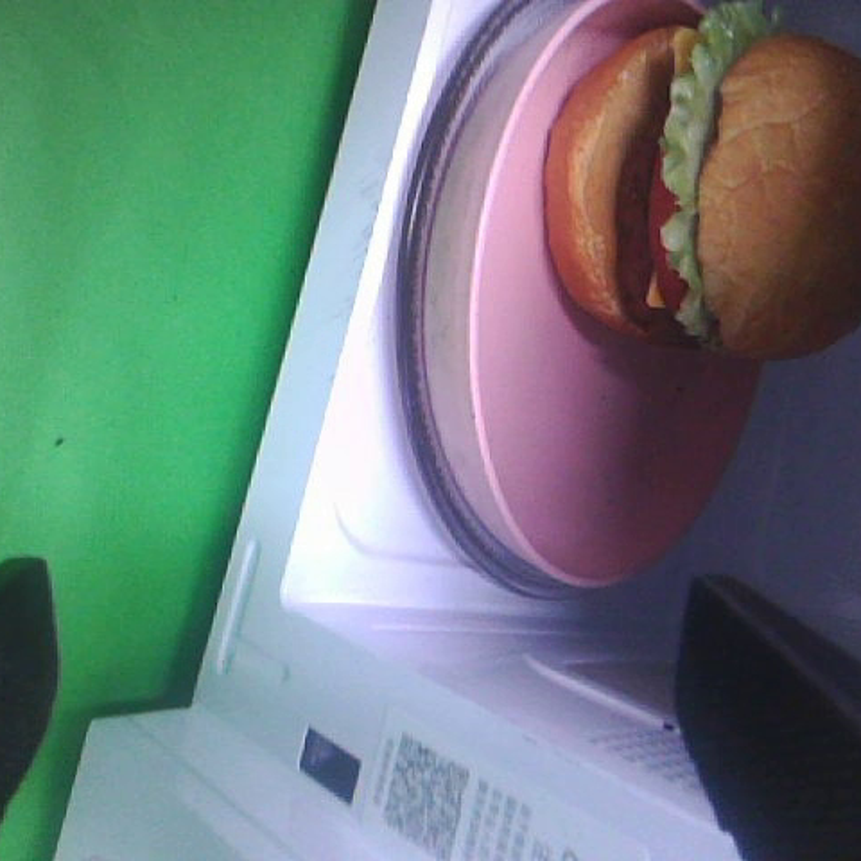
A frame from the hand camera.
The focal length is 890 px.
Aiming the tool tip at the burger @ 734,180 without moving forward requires 10.1 cm to the right and 4.4 cm up.
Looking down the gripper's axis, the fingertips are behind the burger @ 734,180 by 17.0 cm.
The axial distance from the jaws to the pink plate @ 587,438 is 21.4 cm.
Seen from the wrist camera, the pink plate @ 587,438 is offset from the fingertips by 7.8 cm to the right.
